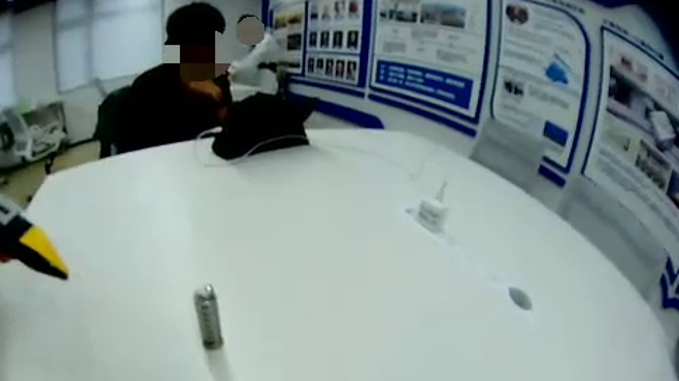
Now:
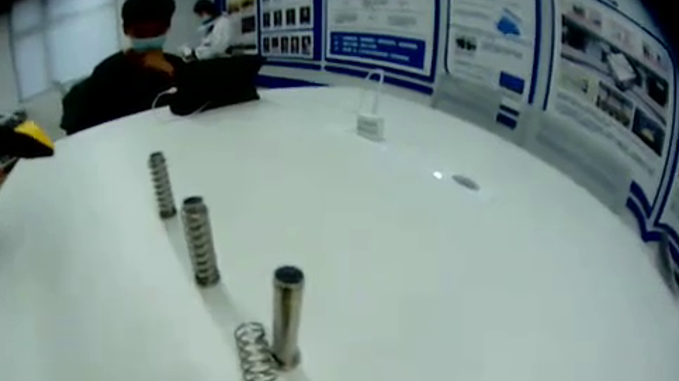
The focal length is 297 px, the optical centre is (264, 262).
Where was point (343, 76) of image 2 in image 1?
[387, 108]
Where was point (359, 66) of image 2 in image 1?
[403, 99]
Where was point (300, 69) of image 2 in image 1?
[343, 94]
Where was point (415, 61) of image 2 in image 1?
[461, 100]
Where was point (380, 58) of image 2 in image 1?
[426, 93]
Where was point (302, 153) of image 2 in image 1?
[362, 252]
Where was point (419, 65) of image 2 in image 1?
[465, 105]
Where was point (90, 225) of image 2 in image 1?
[123, 333]
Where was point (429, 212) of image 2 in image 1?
[484, 354]
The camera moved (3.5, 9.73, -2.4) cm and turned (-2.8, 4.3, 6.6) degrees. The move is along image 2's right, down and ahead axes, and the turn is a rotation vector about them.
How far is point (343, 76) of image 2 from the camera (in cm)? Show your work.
In image 1: (387, 108)
Lens distortion: too large to triangulate
Depth by eye ≈ 229.0 cm
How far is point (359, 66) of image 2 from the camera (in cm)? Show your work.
In image 1: (403, 99)
Lens distortion: too large to triangulate
Depth by eye ≈ 208.6 cm
